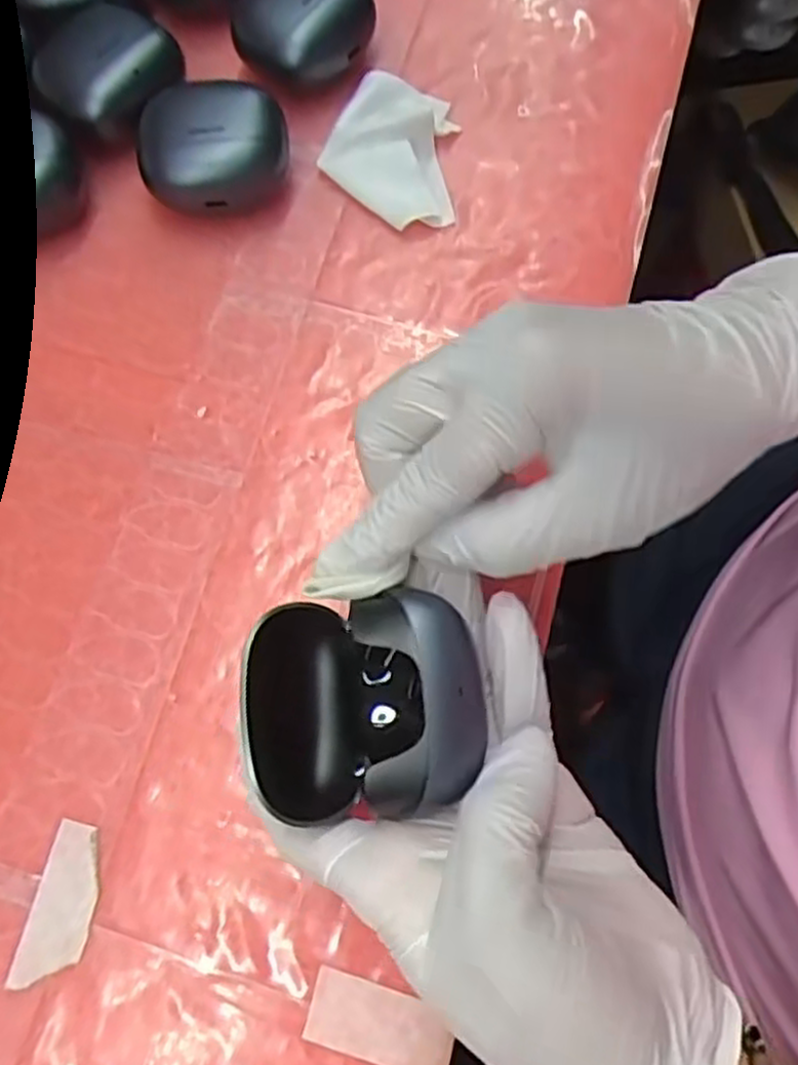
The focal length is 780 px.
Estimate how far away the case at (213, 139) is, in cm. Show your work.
Edges: (136, 147), (289, 147)
True size ≈ 6.1 cm
Size in the image = 289 - 136 = 153 px
Depth = focal length * true size / size in the image = 780 * 6.1 / 153 = 31.1 cm
